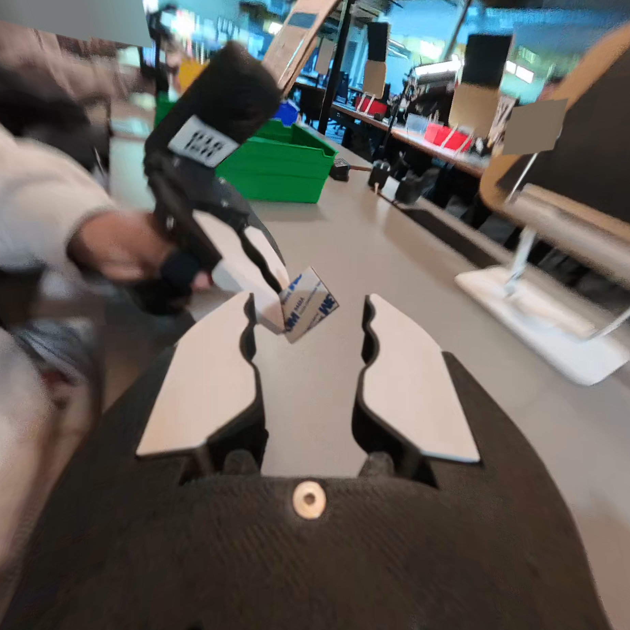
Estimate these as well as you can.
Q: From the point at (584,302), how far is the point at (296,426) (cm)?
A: I'd say 62.6 centimeters.
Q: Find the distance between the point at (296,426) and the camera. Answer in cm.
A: 21.3 centimeters.
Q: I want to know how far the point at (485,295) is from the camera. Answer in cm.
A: 44.5 centimeters, roughly.
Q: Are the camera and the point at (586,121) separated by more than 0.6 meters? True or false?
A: False
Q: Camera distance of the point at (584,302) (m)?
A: It's about 0.531 meters away.
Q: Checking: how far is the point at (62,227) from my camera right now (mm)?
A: Roughly 205 millimeters from the viewpoint.
